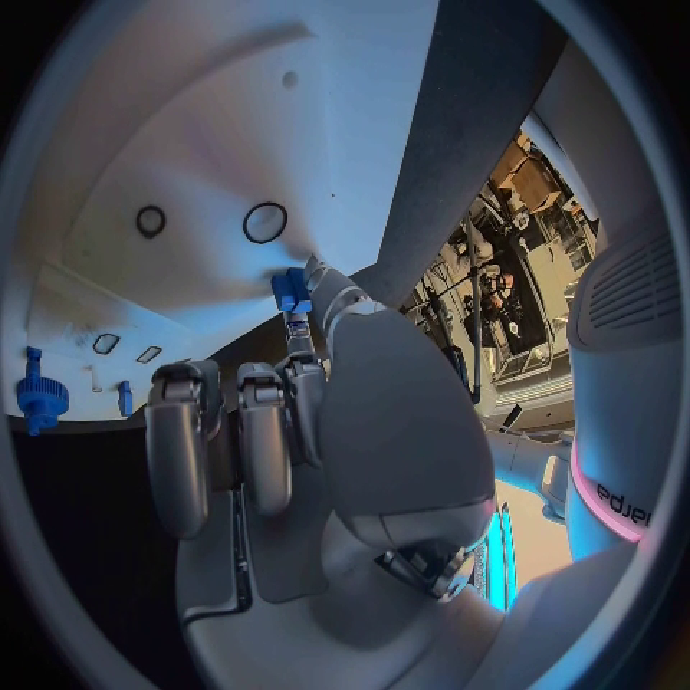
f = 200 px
larger camera distance the surface at (427, 245) or the surface at (321, 223):
the surface at (427, 245)
camera depth of the surface at (339, 138):
6 centimetres
measured distance the surface at (339, 138) to the surface at (427, 245):
19 centimetres
the surface at (364, 258) camera range:
17 centimetres
